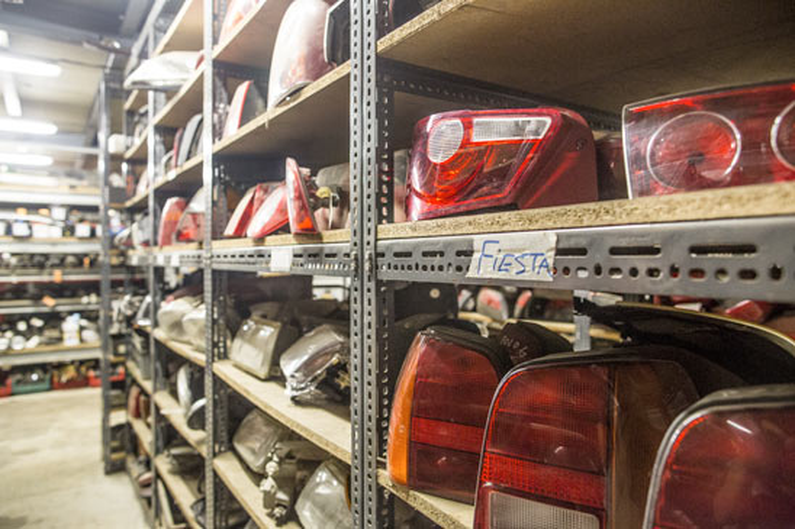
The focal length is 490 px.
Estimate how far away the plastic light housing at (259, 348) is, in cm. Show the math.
Edge pixels: (286, 322), (256, 378)
True size ≈ 24.0 cm
Apparent size = √((286 - 256)² + (378 - 322)²) = 64 px
Depth = focal length · true size / apparent size = 490 · 24.0 / 64 = 183.8 cm
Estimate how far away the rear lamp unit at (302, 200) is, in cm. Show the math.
Edge pixels: (288, 157), (304, 234)
True size ≈ 20.3 cm
Apparent size = √((304 - 288)² + (234 - 157)²) = 79 px
Depth = focal length · true size / apparent size = 490 · 20.3 / 79 = 125.9 cm
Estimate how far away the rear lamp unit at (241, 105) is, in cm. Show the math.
Edge pixels: (221, 137), (265, 103)
True size ≈ 21.4 cm
Apparent size = √((265 - 221)² + (137 - 103)²) = 56 px
Depth = focal length · true size / apparent size = 490 · 21.4 / 56 = 187.2 cm
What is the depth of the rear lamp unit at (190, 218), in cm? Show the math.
Edge pixels: (200, 187), (198, 242)
True size ≈ 27.4 cm
Apparent size = √((200 - 198)² + (242 - 187)²) = 55 px
Depth = focal length · true size / apparent size = 490 · 27.4 / 55 = 244.1 cm
